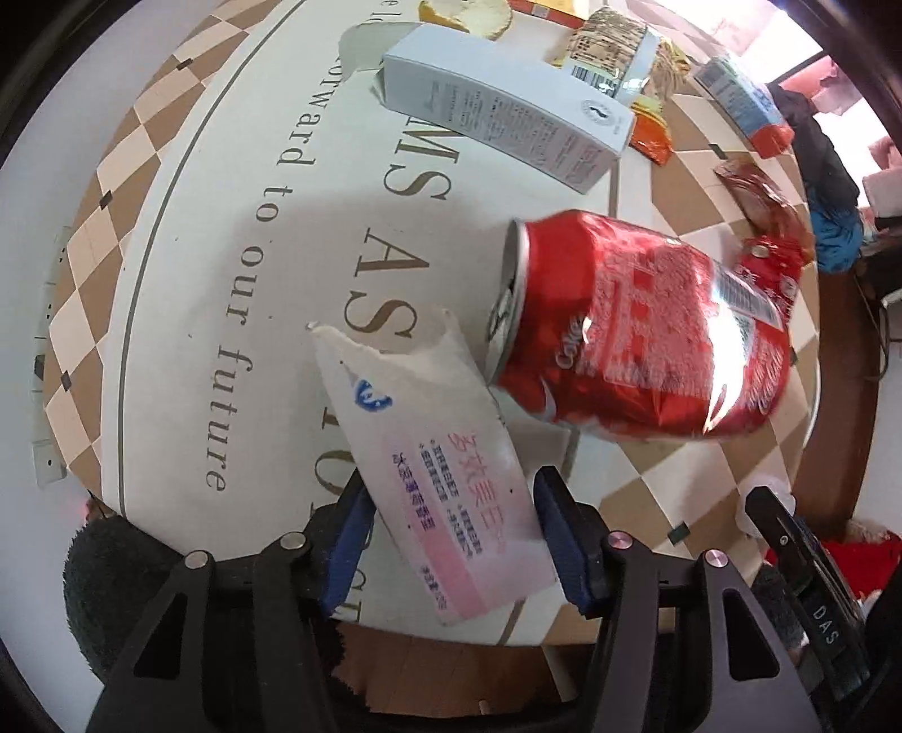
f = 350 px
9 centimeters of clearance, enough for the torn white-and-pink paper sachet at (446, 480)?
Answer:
Yep
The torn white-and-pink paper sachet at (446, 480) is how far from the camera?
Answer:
109 millimeters.
